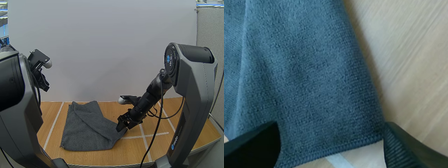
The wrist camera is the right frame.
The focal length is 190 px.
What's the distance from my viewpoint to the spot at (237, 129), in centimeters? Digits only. 15.6
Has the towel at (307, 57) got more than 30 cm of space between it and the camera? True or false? false
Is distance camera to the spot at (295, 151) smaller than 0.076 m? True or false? false
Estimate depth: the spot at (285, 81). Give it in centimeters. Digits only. 15.7
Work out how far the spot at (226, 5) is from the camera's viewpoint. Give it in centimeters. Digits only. 22.3
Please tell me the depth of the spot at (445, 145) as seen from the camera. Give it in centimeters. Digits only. 11.9
